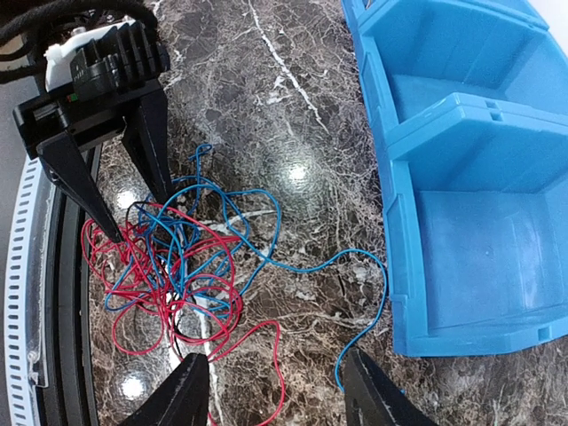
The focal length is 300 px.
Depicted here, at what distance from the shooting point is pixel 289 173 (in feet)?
0.902

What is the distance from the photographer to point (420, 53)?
279 mm

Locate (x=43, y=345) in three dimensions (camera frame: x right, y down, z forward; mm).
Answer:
(-227, 129, 218)

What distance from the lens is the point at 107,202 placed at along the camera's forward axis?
0.270 metres

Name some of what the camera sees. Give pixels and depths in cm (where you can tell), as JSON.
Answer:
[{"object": "bin wall", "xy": [444, 134], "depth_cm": 17.9}, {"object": "blue strand", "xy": [353, 251]}]

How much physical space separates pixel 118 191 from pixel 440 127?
28.5cm

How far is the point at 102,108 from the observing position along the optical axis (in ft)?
0.501

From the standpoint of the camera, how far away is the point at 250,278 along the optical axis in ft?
0.795

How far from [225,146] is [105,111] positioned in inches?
5.58

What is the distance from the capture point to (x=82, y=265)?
24.9 cm

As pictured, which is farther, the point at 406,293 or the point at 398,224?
the point at 398,224

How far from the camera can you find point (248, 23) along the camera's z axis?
0.358 m

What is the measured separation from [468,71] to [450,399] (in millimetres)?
355

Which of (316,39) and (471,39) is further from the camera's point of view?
(316,39)

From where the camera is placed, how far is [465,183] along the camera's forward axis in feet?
0.797

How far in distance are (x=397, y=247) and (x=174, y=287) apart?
0.583ft

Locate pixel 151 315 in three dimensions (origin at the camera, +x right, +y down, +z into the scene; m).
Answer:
(-0.105, 0.086, 0.233)

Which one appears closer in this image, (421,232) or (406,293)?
(406,293)
